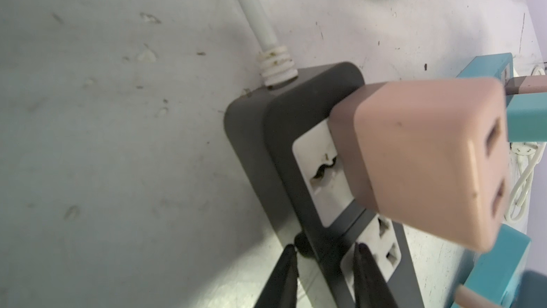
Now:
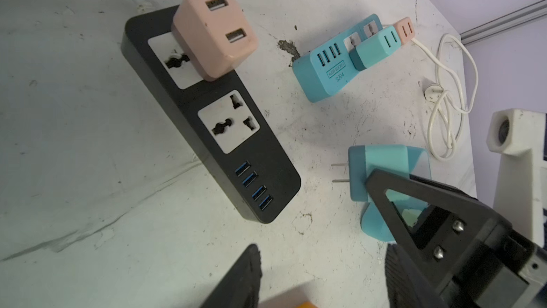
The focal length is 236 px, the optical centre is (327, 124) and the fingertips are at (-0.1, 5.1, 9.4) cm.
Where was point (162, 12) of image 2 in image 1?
[321, 81]
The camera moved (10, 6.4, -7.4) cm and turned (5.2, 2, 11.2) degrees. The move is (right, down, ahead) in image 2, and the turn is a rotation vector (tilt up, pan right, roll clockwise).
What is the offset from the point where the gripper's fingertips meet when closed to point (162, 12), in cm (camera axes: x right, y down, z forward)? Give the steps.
Match in image 1: (321, 81)
Lens distortion: small
With the camera's turn undone = (321, 81) rotated by (-5.2, -2, -11.2) degrees = (307, 105)
Disparity in x = 307 - 162 = 145 px
Pixels from centre = 307 - 327 = -20 px
Depth = (focal length × move right - pixels from centre × move ahead) / disparity = (236 × 10 - (-20) × (-7.4)) / 145 = (2360 - 148) / 145 = 2212 / 145 = 15.3 cm
Right of the camera ≈ -10.7 cm
Down from the camera ≈ -6.8 cm
From the fingertips = (right, down, depth) - fingertips = (-10.7, -6.8, 15.3) - (-0.1, 5.1, 9.4) = (-10.6, -11.9, 5.9) cm
Between the fingers? no
